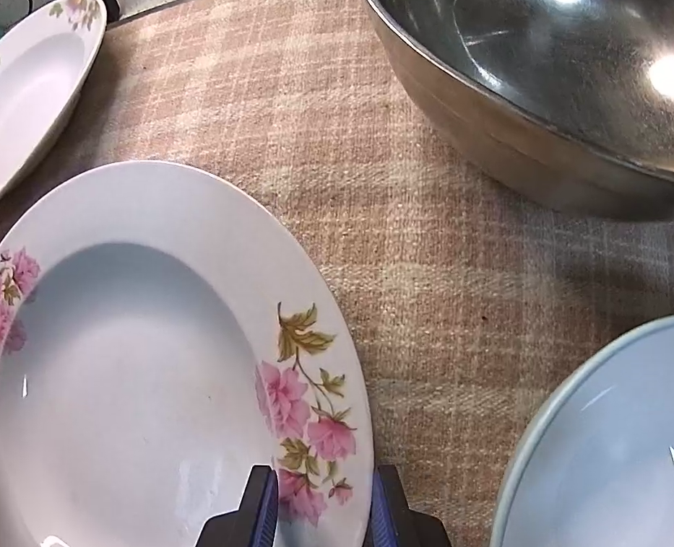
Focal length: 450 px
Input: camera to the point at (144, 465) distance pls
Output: 14 cm or so.
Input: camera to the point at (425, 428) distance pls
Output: 14 cm or so.
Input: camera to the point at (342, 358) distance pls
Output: 12 cm or so.
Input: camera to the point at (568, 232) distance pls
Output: 15 cm or so.
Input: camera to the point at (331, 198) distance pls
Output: 17 cm or so.
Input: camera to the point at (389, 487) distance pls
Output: 10 cm or so.
